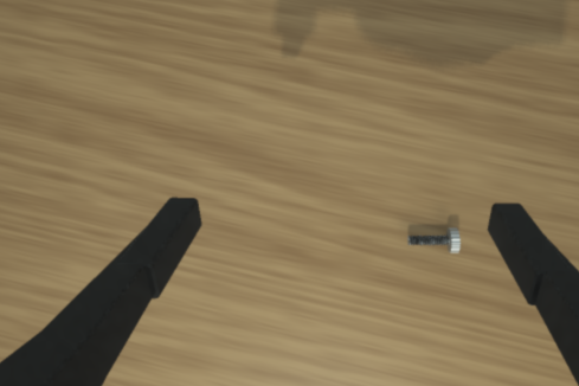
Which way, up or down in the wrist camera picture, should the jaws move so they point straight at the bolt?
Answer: down
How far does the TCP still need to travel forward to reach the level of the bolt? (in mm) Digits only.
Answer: 79
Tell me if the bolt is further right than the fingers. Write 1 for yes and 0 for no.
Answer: 1
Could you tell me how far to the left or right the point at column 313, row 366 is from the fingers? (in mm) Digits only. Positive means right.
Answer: -18
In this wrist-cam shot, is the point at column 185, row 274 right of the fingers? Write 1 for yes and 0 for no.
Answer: 0
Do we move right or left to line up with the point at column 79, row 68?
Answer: left
